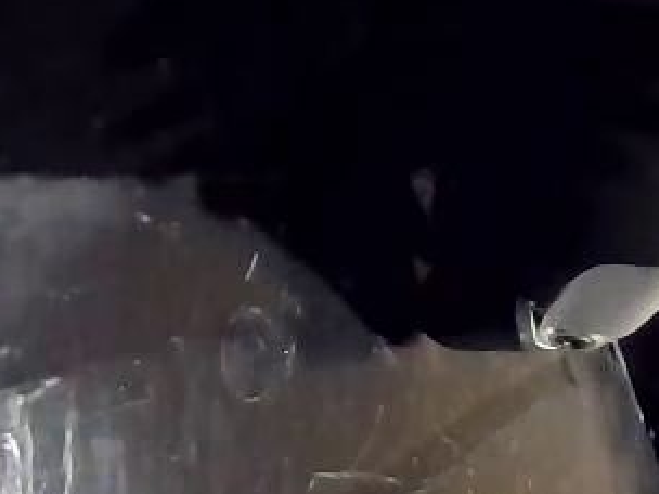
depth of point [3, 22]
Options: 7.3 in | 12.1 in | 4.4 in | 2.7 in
2.7 in

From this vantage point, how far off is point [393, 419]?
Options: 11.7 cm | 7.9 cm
11.7 cm

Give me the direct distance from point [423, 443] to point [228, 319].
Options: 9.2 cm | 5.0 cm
5.0 cm

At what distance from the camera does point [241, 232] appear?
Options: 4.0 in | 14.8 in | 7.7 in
4.0 in

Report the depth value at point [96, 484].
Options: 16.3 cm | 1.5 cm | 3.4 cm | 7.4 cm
7.4 cm

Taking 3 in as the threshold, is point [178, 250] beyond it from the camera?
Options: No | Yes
Yes

